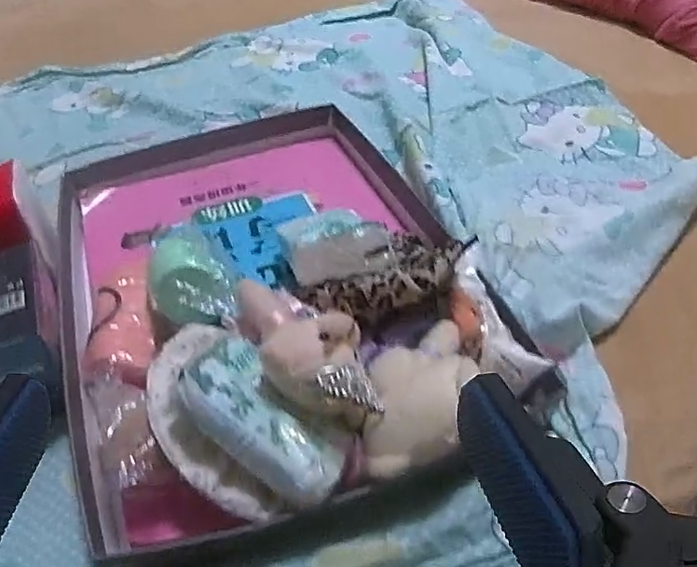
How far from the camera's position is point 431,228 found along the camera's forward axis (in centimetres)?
34.9

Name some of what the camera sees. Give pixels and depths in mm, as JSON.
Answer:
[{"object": "shallow dark box", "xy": [77, 327], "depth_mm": 310}, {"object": "tissue pack", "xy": [261, 415], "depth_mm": 223}, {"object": "Hello Kitty cloth", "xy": [550, 182], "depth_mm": 403}, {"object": "cream plush rabbit", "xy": [317, 340], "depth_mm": 235}, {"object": "green pouch", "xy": [191, 280], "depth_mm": 295}]

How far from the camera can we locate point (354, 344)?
24.3cm

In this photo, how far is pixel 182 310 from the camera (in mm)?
298

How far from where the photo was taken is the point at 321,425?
23.4 centimetres

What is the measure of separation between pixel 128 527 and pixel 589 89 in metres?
0.502

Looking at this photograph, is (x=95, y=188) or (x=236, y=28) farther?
(x=236, y=28)

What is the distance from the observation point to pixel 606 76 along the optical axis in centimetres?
53.3

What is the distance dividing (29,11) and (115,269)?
747 millimetres

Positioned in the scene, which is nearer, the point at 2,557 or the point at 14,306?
the point at 2,557

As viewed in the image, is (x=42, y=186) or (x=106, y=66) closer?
(x=42, y=186)

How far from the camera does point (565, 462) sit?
0.093m

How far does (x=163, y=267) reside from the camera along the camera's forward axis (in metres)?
0.297

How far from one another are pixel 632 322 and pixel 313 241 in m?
0.200

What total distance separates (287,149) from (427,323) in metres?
0.223

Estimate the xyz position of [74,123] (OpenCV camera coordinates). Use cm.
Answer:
(-27.4, -15.9, 51.6)

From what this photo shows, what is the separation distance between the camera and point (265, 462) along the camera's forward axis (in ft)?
0.694

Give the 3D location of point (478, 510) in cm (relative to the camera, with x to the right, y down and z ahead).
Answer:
(6.1, 10.2, 24.1)
